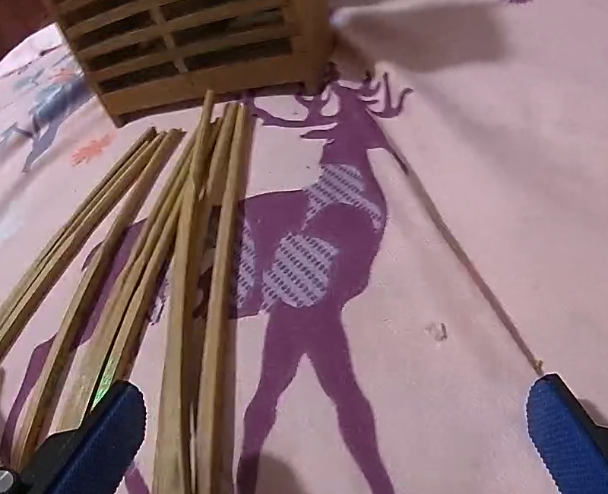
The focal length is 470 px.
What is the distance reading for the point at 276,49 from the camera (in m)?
0.22

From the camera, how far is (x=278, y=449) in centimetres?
12.7

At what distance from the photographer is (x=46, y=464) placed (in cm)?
7.4

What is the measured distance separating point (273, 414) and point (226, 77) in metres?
0.18

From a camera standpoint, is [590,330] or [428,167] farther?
[428,167]

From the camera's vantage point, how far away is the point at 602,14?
20.7 cm

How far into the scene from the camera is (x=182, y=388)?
0.479 feet

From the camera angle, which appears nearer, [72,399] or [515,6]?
[72,399]

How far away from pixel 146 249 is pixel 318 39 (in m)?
0.14

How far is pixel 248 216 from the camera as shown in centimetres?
18.6

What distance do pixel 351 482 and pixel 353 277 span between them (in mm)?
67

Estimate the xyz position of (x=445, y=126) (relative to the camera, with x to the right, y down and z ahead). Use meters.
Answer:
(0.057, -0.049, 0.179)

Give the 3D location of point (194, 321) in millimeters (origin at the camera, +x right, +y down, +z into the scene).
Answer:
(-40, 27, 165)

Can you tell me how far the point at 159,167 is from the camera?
230 mm

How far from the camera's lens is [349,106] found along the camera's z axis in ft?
0.69

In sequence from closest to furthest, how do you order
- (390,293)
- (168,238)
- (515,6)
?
(390,293), (168,238), (515,6)

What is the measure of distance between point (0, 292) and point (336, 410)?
0.19 m

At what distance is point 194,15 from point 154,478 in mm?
205

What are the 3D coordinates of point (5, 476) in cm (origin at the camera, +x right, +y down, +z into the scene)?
(-5.7, 4.2, 6.7)

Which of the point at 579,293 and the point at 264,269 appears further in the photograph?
the point at 264,269

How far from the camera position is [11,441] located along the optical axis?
0.502 feet

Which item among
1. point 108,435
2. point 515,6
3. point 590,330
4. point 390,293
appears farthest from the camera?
point 515,6
